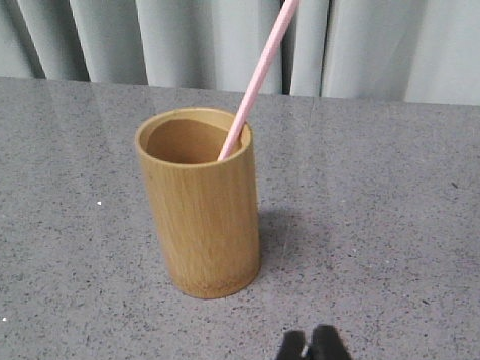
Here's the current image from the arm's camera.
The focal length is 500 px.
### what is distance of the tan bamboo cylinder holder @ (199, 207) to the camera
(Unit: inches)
Estimated at 13.2in.

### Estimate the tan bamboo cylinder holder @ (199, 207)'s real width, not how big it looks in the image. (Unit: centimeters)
It's about 7.4cm across.

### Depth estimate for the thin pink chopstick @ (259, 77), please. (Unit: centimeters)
Depth: 34.2cm.

